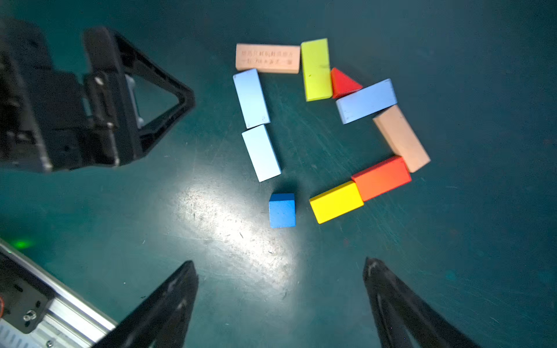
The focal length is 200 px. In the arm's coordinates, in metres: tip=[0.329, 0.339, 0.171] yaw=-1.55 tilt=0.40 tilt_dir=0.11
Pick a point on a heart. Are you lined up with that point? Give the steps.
Heart: at (381, 178)
Where the gripper would land: (285, 211)
Error right in the image: about 0.111 m
Error up in the image: about 0.035 m
Image right, in the arm's axes = (cos(yaw), sin(yaw)) = (cos(-1.55), sin(-1.55)) = (0.021, -1.000)
Image up, in the arm's axes = (-sin(yaw), cos(yaw)) = (1.000, 0.021)
Move = error right * image right + error up * image up = 0.111 * (0.021, -1.000) + 0.035 * (1.000, 0.021) = (0.037, -0.110) m
Goal = tip + move = (0.329, 0.339) + (0.037, -0.110) = (0.366, 0.229) m
Distance to move = sqrt(0.037^2 + (-0.110)^2) = 0.116 m
Lined up (within 0.02 m)? 0.116 >= 0.02, so no
